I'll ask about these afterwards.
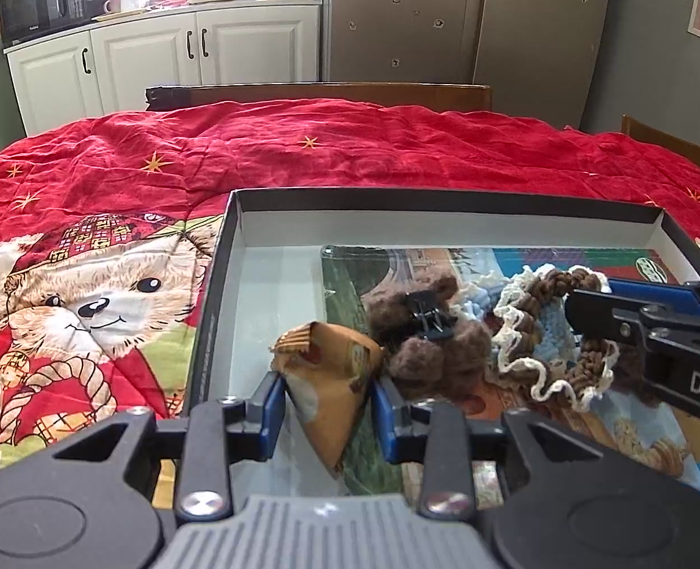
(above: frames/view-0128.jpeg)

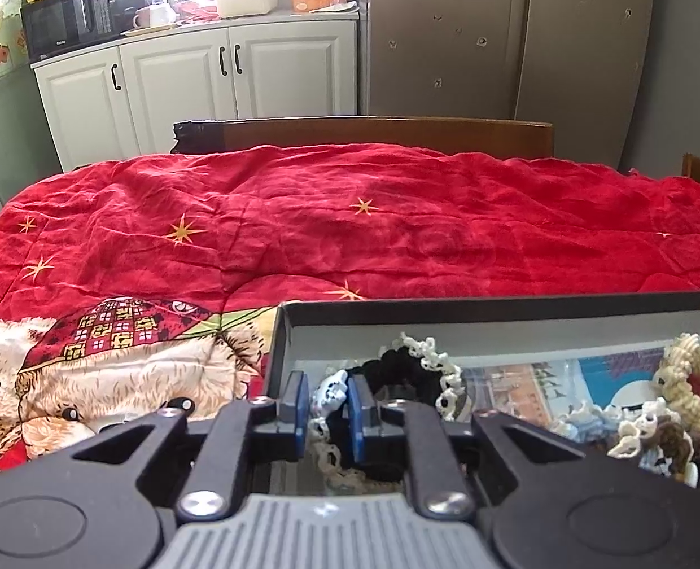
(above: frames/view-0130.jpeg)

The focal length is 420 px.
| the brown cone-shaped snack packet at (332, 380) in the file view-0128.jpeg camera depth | 13.5 cm |
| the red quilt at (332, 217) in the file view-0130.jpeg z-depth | 29.5 cm |
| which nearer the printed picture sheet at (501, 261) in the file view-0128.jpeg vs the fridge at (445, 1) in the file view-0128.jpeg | the printed picture sheet |
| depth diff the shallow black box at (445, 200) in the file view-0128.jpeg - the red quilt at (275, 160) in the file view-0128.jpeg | -8.0 cm |
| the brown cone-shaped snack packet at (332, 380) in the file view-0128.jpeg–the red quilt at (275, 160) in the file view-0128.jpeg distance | 23.6 cm |
